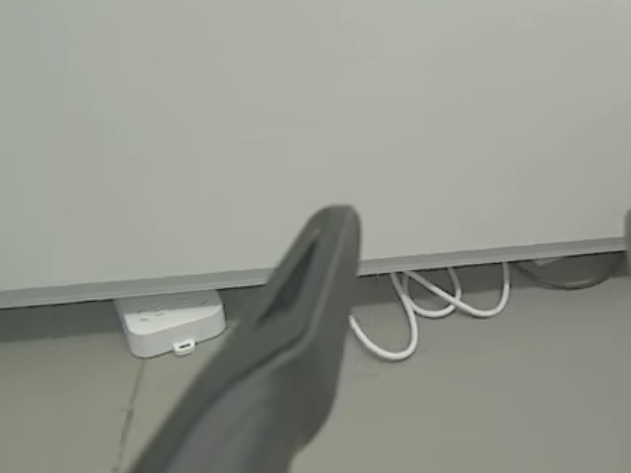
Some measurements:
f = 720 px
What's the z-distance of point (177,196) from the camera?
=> The depth is 710 millimeters.
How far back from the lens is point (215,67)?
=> It's 637 millimeters away.
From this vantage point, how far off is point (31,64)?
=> Somewhere near 631 millimeters.
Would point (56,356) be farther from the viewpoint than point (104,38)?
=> yep
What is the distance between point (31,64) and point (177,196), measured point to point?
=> Best guess: 160 millimeters.
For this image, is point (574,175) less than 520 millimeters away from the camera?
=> nope
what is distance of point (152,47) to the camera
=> About 625 millimeters from the camera.
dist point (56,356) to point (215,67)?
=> They're about 348 millimeters apart.
